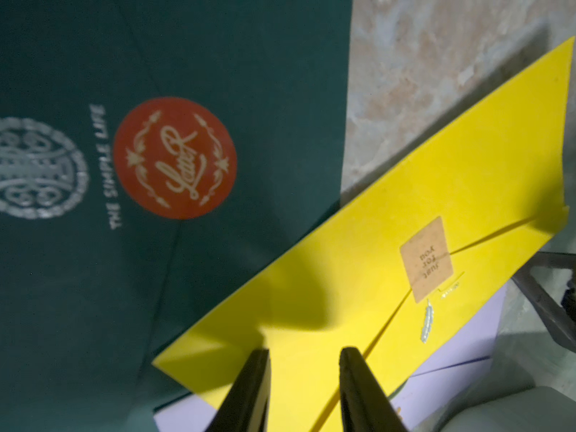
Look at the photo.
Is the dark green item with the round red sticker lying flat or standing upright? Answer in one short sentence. It is lying flat.
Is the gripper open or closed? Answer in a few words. It is open.
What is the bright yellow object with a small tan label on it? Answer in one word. Envelope
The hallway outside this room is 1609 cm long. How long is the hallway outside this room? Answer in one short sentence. The hallway is 1609 cm long.
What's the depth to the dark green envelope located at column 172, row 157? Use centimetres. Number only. 7.0
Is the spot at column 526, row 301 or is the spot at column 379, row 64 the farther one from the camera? spot at column 526, row 301
